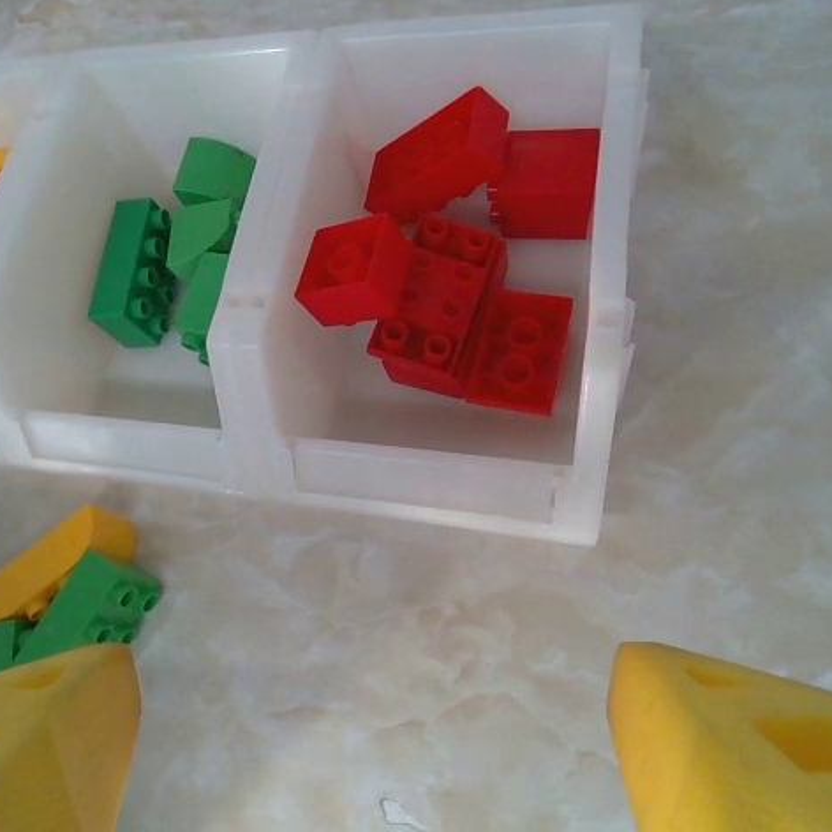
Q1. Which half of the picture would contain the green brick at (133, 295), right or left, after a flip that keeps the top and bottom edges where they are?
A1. right

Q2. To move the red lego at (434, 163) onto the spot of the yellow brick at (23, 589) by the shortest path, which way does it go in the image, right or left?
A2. left

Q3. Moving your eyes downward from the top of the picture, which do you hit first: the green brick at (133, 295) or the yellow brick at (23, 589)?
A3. the green brick

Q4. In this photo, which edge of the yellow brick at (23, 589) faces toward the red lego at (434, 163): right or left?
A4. right

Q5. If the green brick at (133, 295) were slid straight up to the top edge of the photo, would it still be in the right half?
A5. no

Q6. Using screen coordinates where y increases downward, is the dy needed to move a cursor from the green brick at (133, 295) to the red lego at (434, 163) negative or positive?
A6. negative

